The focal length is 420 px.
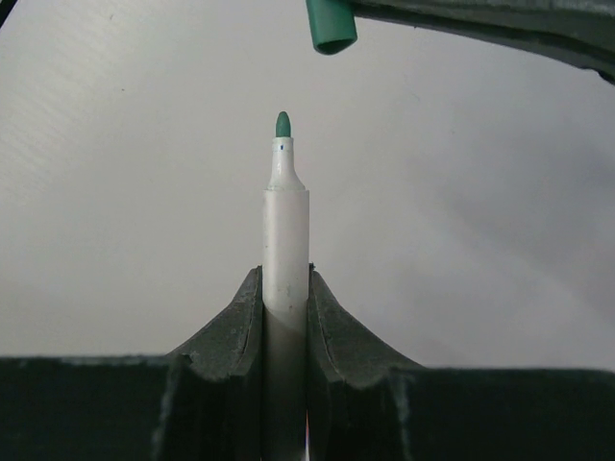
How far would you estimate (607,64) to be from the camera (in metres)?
0.10

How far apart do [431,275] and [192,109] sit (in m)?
0.18

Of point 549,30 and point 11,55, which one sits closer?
point 549,30

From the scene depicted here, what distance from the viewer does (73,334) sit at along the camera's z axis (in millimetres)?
237

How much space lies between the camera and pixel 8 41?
201 millimetres

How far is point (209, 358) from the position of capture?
7.4 cm

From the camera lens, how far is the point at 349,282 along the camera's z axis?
0.865 ft

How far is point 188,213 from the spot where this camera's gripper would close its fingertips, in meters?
0.11

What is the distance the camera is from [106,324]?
24.0 centimetres

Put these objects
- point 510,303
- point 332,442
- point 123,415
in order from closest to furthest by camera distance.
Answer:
point 123,415 → point 332,442 → point 510,303

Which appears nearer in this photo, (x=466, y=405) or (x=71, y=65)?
(x=466, y=405)

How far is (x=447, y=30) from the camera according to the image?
4.47 inches

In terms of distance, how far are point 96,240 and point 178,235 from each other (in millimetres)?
45

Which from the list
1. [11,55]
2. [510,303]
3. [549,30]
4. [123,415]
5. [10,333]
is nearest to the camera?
[123,415]

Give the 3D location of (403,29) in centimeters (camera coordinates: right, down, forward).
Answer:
(5.4, -11.5, 23.7)

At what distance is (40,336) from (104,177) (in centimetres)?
10.2

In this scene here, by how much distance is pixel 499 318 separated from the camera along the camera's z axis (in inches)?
11.42

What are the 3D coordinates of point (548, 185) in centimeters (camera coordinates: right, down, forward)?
(15.7, -2.9, 27.6)

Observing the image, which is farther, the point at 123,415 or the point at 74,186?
the point at 74,186

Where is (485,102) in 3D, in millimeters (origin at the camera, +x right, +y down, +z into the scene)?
(108, -78, 256)

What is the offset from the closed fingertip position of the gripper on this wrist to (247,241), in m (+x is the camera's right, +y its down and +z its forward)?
(-0.028, -0.010, 0.096)

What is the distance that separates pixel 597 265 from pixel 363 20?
23.2cm

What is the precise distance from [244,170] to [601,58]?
17.4 centimetres

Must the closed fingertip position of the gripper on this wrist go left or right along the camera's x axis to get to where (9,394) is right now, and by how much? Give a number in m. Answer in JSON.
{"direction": "left", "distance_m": 0.016}

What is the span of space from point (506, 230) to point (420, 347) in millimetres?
96

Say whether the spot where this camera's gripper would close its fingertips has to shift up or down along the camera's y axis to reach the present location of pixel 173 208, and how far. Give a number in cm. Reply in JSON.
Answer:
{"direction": "up", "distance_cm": 2.9}

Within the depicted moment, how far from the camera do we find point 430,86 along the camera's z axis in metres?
0.25
